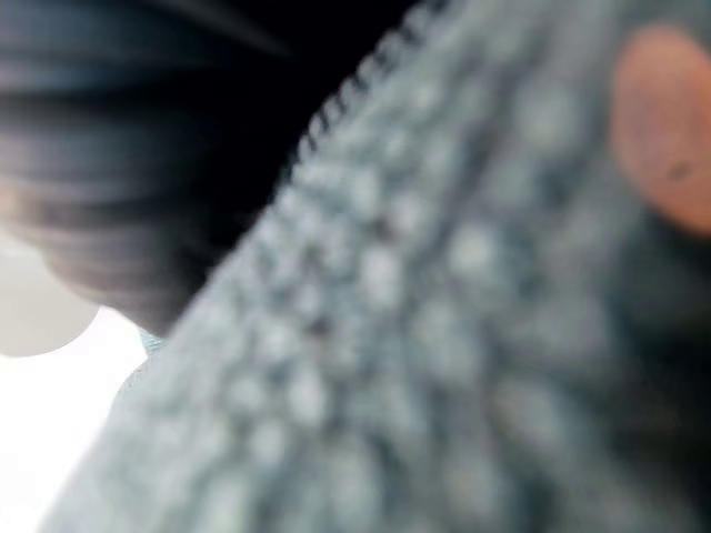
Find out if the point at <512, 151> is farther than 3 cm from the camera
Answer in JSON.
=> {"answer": true}
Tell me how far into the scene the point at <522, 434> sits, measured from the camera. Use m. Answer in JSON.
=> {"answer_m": 0.051}
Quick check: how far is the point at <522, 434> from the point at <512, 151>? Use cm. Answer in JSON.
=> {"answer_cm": 4.7}
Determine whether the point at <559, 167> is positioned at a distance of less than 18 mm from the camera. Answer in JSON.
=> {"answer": false}
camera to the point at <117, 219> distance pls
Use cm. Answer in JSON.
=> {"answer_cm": 6.1}
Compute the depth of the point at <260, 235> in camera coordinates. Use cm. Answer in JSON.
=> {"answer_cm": 5.0}
